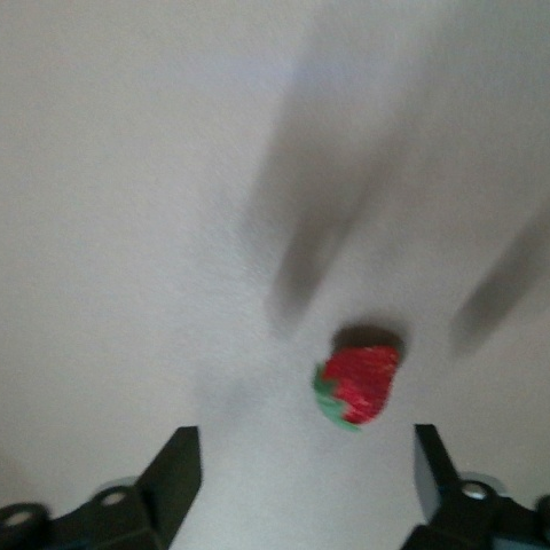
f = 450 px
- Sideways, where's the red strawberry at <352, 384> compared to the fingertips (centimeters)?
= 1.7 to the right
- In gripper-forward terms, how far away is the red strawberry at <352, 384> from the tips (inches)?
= 0.2
